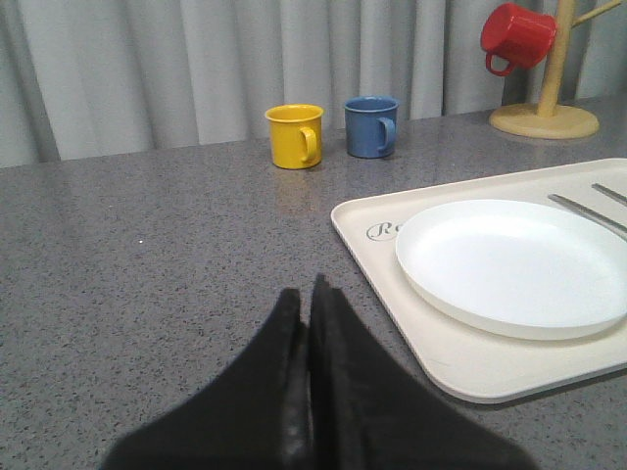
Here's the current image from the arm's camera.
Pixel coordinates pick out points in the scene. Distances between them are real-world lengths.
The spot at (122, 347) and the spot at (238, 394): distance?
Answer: About 30.9 cm.
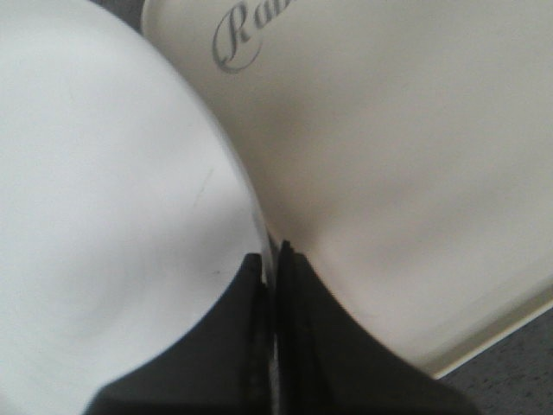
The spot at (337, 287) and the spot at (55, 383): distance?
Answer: About 14.1 cm.
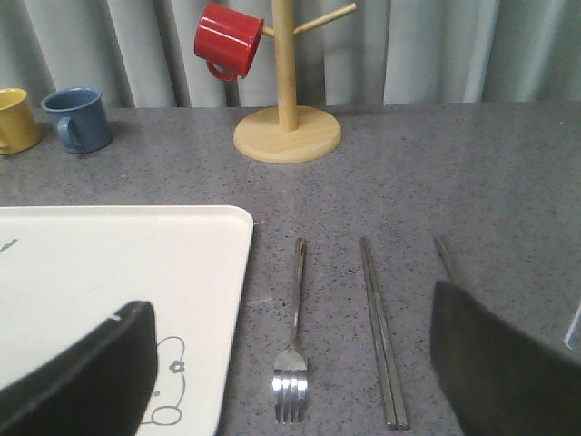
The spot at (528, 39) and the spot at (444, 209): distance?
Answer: About 33.4 cm.
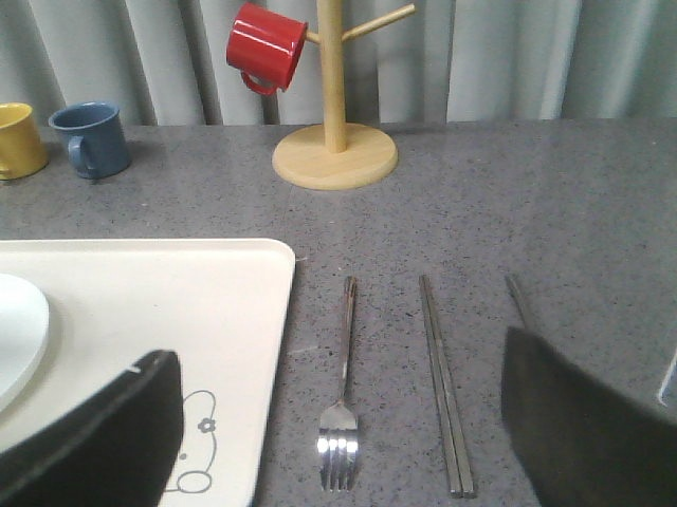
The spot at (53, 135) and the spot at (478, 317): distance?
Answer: About 60.7 cm.
